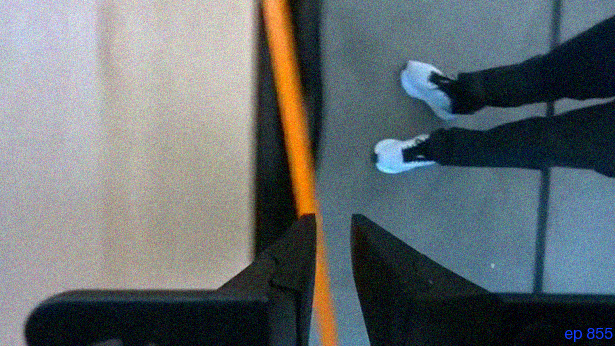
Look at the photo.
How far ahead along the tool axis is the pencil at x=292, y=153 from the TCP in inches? 1.0 inches
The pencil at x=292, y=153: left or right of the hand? left
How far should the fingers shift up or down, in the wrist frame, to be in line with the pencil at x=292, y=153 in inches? 0.8 inches up
